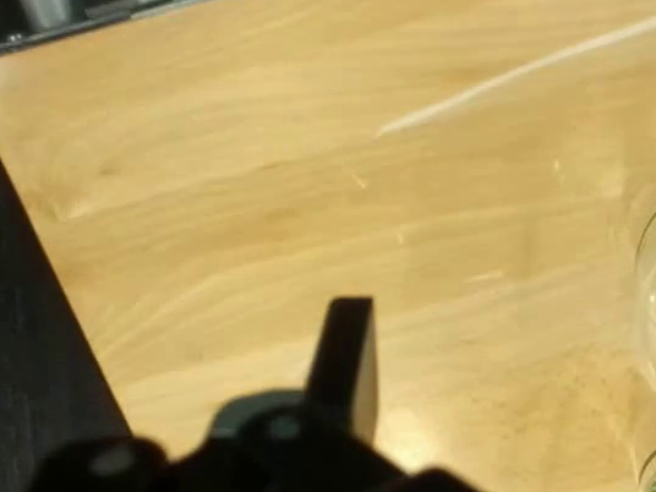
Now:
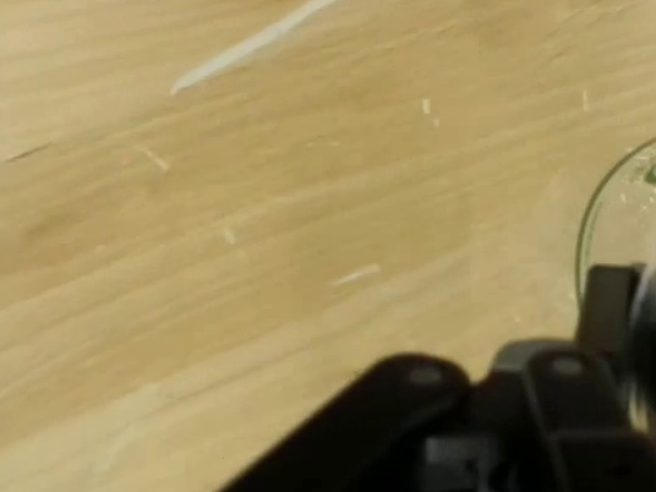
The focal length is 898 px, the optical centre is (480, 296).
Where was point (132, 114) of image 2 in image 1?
[344, 142]
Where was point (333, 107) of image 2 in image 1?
[488, 154]
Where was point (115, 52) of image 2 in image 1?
[337, 95]
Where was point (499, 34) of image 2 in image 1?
[621, 119]
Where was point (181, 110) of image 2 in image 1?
[379, 143]
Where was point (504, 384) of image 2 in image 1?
on the gripper
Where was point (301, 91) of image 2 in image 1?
[467, 139]
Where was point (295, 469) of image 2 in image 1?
on the gripper
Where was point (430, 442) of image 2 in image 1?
on the gripper
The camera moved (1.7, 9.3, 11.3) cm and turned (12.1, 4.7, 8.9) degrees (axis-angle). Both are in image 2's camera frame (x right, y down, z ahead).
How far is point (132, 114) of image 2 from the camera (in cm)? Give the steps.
Match in image 1: (344, 142)
Lens distortion: small
Corrected for the turn = (344, 142) rotated by (-12.1, -4.7, -8.9) degrees = (262, 360)
Shift in y = 360 − 114 = 246 px
Pixels from centre = 360 − 296 = 64 px
Depth = (focal length × move down − pixels from centre × move ahead) ÷ shift = (898 × 9.3 − 64 × 11.3) ÷ 246 = (8351.4 − 723.2) ÷ 246 = 7628.2 ÷ 246 = 31.0 cm
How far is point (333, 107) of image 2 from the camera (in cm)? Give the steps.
Match in image 1: (488, 154)
Lens distortion: small
Corrected for the turn = (488, 154) rotated by (-12.1, -4.7, -8.9) degrees = (407, 350)
Shift in y = 350 − 107 = 243 px
Pixels from centre = 350 − 296 = 54 px
Depth = (focal length × move down − pixels from centre × move ahead) ÷ shift = (898 × 9.3 − 54 × 11.3) ÷ 243 = (8351.4 − 610.2) ÷ 243 = 7741.2 ÷ 243 = 31.9 cm
